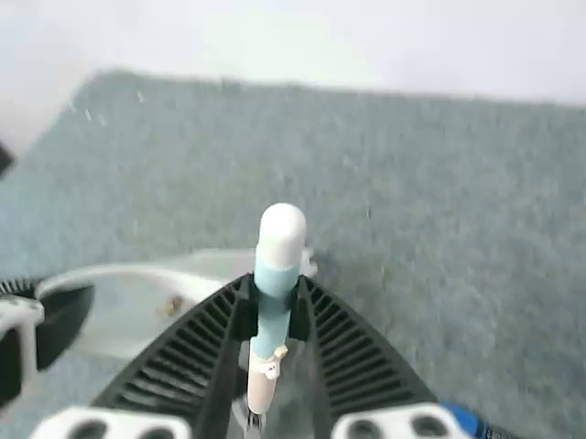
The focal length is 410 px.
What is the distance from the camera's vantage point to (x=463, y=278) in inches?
14.85

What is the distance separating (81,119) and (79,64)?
0.393ft

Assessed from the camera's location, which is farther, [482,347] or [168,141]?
[168,141]

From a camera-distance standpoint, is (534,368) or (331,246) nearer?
(534,368)

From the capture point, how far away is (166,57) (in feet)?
2.10

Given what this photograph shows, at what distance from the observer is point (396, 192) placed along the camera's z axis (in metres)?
0.45

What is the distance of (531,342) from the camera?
0.33 m

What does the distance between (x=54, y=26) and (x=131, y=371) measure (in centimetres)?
75.9

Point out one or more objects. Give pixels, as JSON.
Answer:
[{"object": "white-capped pen", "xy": [277, 239]}]

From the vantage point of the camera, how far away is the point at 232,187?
50.5 centimetres

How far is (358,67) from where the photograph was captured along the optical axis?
0.55m

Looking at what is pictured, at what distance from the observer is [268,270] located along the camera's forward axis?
12.5cm

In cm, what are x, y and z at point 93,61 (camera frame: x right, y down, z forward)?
(-35.1, -26.9, 70.3)

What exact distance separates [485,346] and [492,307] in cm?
3.6

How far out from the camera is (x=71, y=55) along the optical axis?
2.324ft

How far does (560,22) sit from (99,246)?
0.57m

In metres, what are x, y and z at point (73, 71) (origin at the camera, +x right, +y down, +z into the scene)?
(-0.411, -0.269, 0.750)

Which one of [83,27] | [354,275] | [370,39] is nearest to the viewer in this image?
[354,275]
